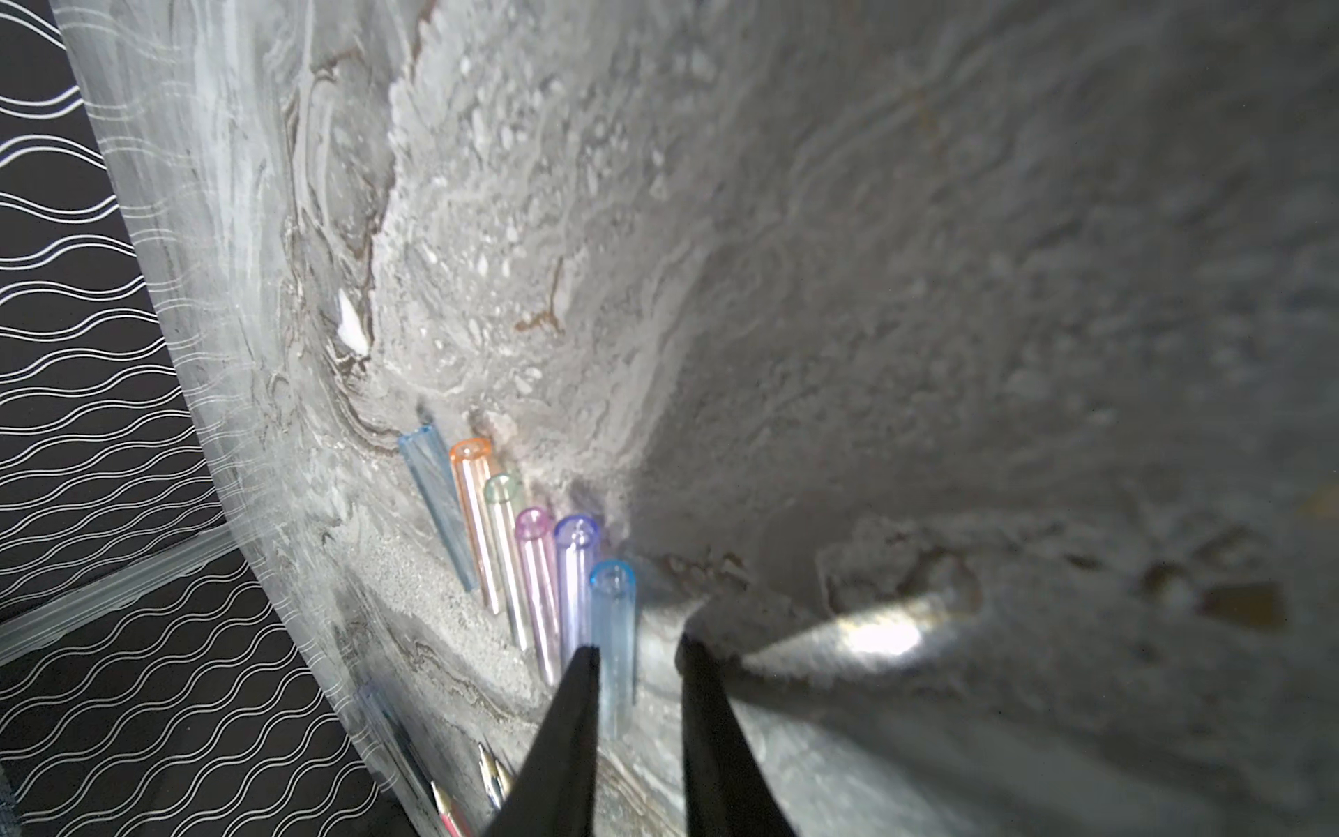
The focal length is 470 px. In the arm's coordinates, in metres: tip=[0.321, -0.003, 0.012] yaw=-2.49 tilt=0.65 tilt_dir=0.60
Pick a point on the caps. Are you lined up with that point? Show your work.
Caps: pixel (538, 579)
Spot straight below the gripper: (670, 652)
Offset right in the image ≈ -0.034 m
Offset up in the image ≈ 0.005 m
Image right, in the arm's axes = (cos(yaw), sin(yaw)) = (cos(-2.49), sin(-2.49)) = (-0.795, -0.606)
Image up, in the arm's axes = (-sin(yaw), cos(yaw)) = (0.606, -0.795)
Move = offset right · image right + offset up · image up = -0.034 · (-0.795, -0.606) + 0.005 · (0.606, -0.795) = (0.030, 0.017) m
Goal = tip + move = (0.321, -0.003) + (0.030, 0.017) = (0.351, 0.014) m
Length of the move = √(0.030² + 0.017²) = 0.034 m
Lined up (within 0.02 m)? 0.034 ≥ 0.02, so no
